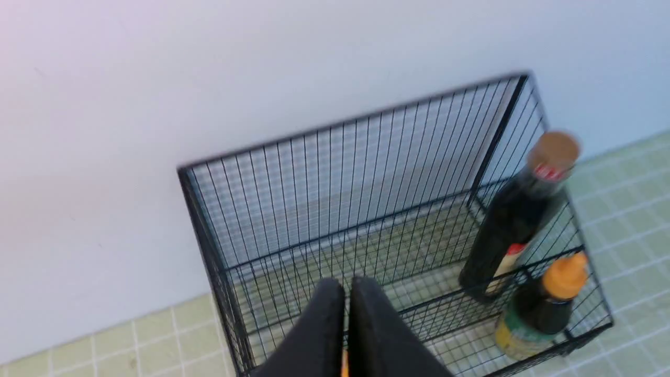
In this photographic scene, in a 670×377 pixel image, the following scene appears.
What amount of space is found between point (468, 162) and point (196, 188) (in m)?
0.350

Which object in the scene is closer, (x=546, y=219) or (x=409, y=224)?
(x=546, y=219)

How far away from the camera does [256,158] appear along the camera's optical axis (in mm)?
449

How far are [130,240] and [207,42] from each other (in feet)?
0.776

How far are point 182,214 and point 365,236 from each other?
281 millimetres

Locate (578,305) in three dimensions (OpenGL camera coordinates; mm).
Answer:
(297, -137, -586)

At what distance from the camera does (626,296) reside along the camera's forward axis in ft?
2.107

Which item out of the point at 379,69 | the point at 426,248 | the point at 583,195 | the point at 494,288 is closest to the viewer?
the point at 379,69

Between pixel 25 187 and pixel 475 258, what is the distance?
1.417 ft

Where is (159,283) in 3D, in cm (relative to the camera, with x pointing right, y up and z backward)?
(-20.8, -10.4, -55.6)

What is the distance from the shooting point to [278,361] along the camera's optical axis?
0.256 feet

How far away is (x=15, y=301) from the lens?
1.571 ft

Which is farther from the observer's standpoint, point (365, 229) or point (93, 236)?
point (365, 229)

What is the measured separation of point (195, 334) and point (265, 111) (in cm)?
34.1

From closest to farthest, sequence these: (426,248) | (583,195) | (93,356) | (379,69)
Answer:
(379,69) → (93,356) → (426,248) → (583,195)

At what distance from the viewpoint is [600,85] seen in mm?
602

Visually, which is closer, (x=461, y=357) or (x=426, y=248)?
(x=461, y=357)

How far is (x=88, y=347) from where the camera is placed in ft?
1.942

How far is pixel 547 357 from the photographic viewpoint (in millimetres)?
567

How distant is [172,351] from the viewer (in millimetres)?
591

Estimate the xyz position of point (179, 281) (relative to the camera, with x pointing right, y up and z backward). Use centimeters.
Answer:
(-19.0, -10.5, -57.0)

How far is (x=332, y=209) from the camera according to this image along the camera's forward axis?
57.3 centimetres

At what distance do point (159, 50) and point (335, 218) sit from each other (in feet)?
1.046
